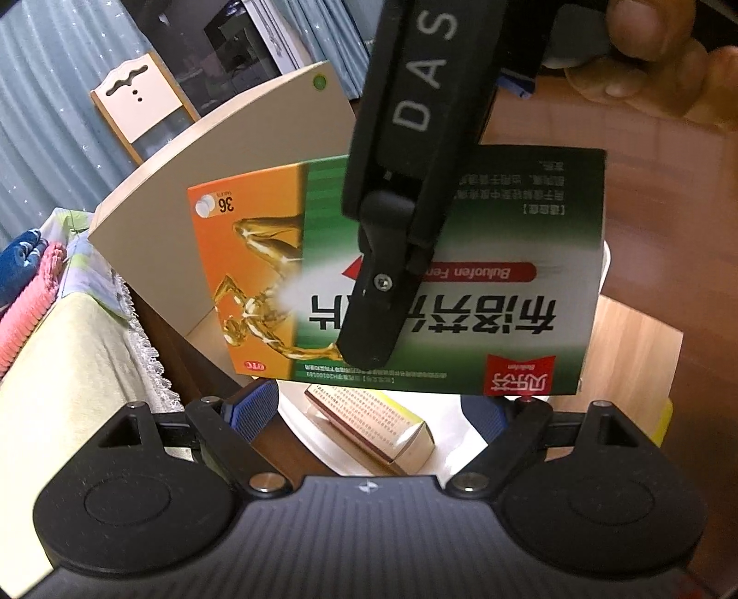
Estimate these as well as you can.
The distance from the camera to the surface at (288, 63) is 171.3 cm.
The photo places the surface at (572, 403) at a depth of 26.9 cm.
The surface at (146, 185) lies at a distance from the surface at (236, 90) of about 265.1 cm.
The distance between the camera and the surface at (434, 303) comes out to 9.8 cm.
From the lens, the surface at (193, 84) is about 210.3 cm away.
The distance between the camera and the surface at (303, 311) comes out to 11.3 cm.
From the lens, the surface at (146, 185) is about 30.9 cm away.
